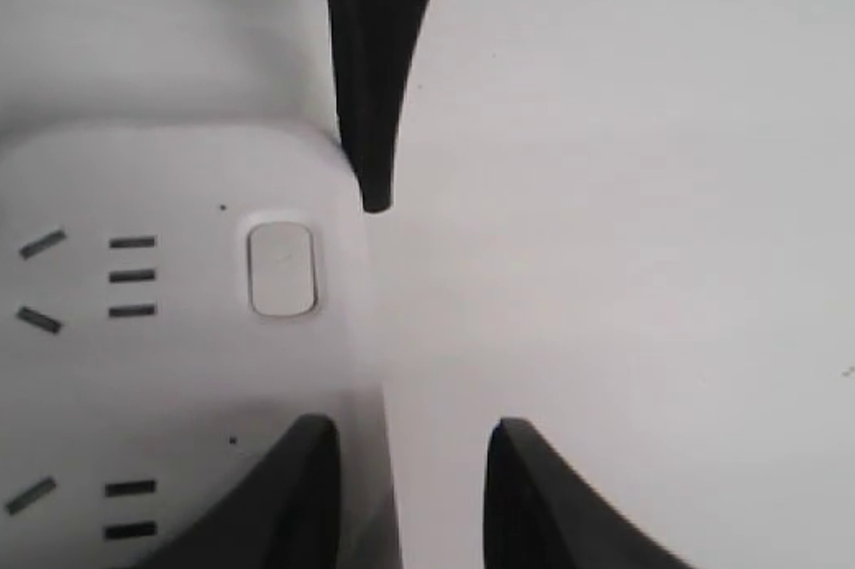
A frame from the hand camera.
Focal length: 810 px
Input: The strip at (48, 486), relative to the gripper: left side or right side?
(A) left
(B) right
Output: (A)
